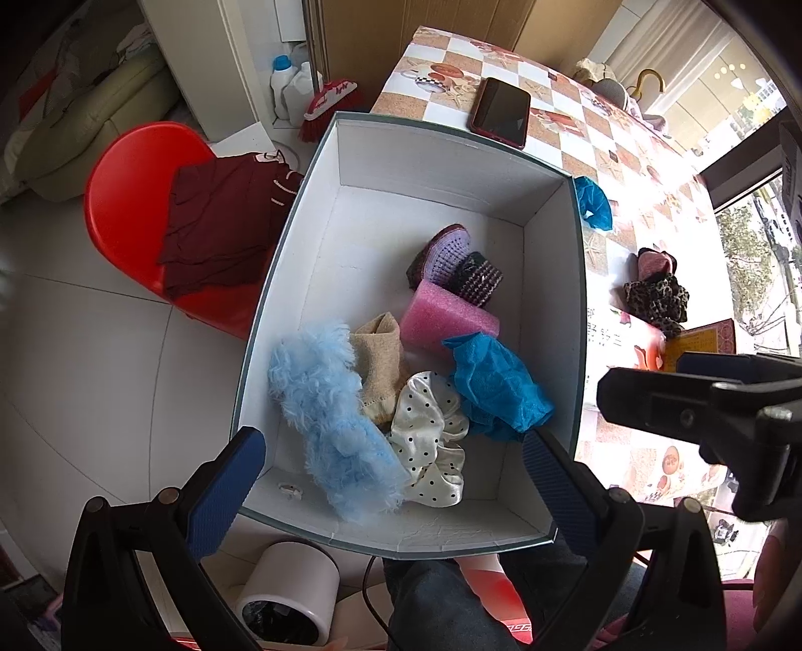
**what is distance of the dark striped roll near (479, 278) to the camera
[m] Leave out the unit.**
0.223

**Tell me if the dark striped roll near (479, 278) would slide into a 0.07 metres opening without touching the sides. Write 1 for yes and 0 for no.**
1

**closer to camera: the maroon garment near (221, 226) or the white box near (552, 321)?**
white box

